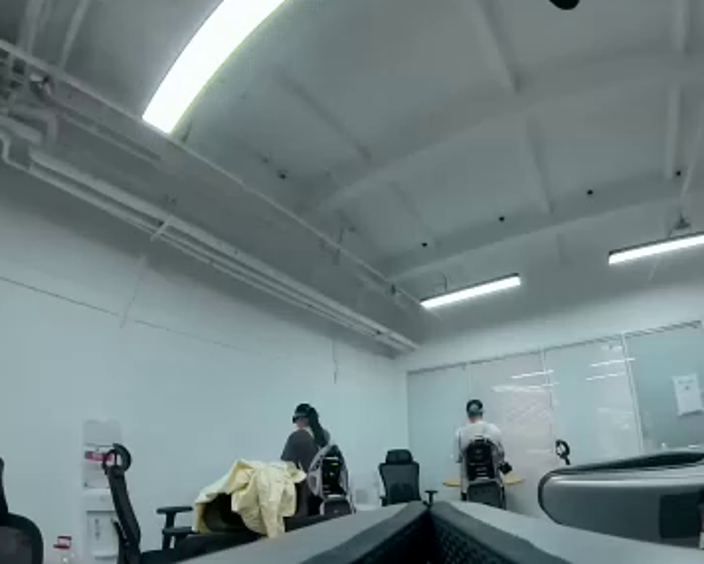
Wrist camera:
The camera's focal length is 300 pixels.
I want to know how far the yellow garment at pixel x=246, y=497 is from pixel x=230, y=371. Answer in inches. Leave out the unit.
90.4
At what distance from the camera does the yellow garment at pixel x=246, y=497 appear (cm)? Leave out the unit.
61.6
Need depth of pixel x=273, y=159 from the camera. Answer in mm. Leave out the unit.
2963
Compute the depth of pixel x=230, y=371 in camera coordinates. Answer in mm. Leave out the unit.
2722
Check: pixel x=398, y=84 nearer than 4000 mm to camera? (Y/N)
Y.
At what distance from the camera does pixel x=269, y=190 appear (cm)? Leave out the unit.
319.0
